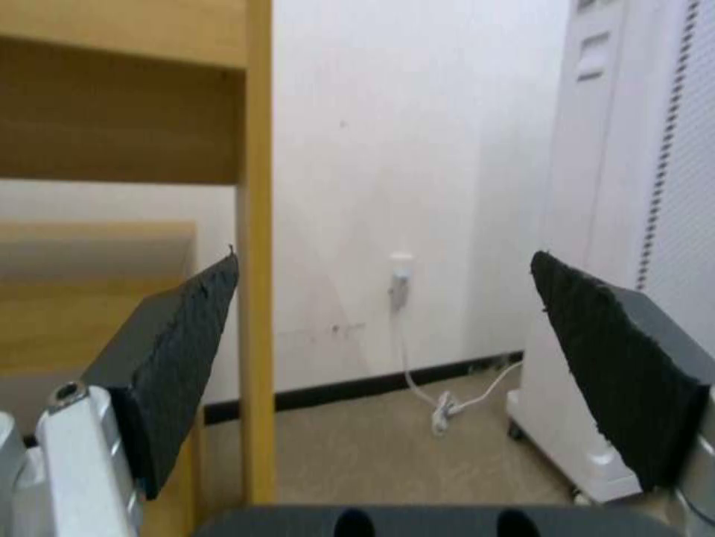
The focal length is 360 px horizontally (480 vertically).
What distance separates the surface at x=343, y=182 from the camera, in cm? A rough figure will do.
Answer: Roughly 107 centimetres
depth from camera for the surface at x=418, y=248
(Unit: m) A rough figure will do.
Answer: Roughly 1.20 metres
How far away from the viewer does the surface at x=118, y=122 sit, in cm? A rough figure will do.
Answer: Roughly 38 centimetres
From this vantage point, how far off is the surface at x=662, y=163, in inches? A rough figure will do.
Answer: Roughly 26 inches
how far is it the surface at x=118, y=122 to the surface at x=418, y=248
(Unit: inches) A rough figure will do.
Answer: Roughly 37 inches
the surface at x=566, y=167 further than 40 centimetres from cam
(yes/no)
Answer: Yes
